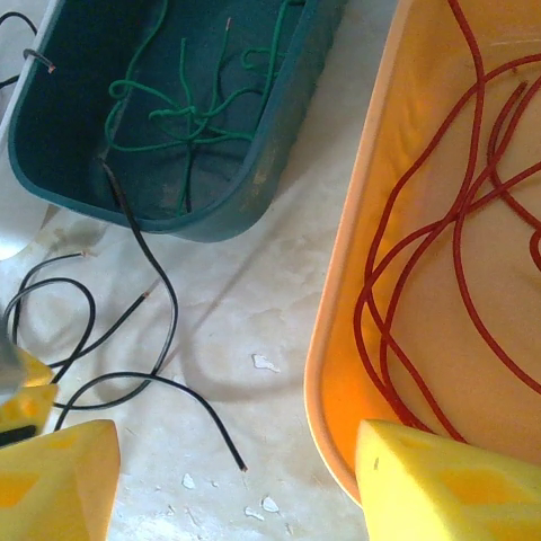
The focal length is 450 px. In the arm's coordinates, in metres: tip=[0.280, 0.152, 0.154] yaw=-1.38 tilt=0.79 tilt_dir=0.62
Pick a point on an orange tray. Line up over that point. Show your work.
Orange tray: at (342, 294)
Spot straight below the gripper: (317, 420)
Offset right in the image ≈ 0.011 m
Offset up in the image ≈ 0.048 m
Image right, in the arm's axes = (cos(yaw), sin(yaw)) = (cos(-1.38), sin(-1.38)) = (0.190, -0.982)
Image up, in the arm's axes = (-sin(yaw), cos(yaw)) = (0.982, 0.190)
Move = offset right × image right + offset up × image up = 0.011 × (0.190, -0.982) + 0.048 × (0.982, 0.190) = (0.049, -0.002) m
Goal = tip + move = (0.280, 0.152) + (0.049, -0.002) = (0.329, 0.150) m
Length of the move = √(0.049² + (-0.002)²) = 0.049 m
Lined up to begin with (within 0.02 m)? 0.049 ≥ 0.02, so no
